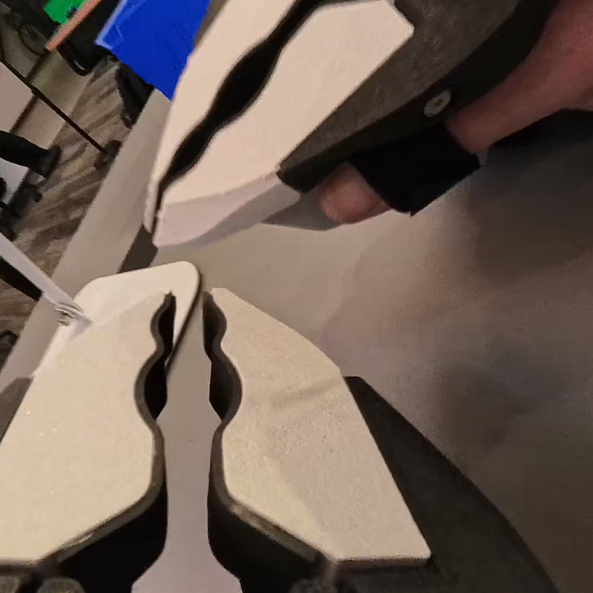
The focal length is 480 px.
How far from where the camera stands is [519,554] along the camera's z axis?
0.07m

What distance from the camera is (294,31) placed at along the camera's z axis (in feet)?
0.45

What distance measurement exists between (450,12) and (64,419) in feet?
0.36

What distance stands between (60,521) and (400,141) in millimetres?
114

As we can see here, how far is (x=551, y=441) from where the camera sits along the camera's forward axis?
0.493 ft

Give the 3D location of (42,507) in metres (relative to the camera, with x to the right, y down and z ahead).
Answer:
(-0.036, 0.030, 0.060)

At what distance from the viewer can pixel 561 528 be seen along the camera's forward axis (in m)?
0.14

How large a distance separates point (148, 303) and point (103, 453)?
0.160ft

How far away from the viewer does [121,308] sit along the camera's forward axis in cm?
32.6

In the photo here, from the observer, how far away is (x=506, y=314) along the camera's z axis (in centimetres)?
17.9

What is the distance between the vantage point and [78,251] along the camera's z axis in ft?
1.47

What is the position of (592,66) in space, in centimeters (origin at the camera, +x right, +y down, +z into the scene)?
(6.3, -5.1, 13.2)

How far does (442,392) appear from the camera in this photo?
0.571 ft

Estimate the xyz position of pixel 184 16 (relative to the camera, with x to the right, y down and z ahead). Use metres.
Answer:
(-0.082, -0.191, 0.336)

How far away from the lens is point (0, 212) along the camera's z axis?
3.95 meters
